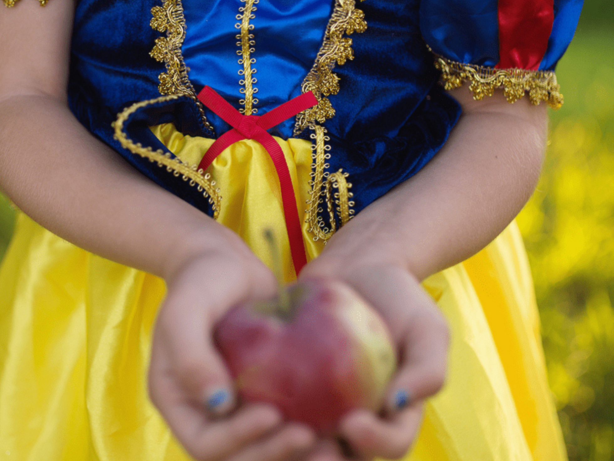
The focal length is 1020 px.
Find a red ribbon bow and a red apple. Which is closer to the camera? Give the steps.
Red ribbon bow: at (272, 148), depth ~ 54.8 cm
Red apple: at (309, 353), depth ~ 41.5 cm
Comparison: 41.5 < 54.8
Closer to the camera: red apple
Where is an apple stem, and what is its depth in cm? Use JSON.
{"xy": [278, 270], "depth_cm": 46.5}
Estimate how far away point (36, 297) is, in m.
0.601
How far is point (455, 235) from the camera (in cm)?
49.8
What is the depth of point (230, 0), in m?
0.555
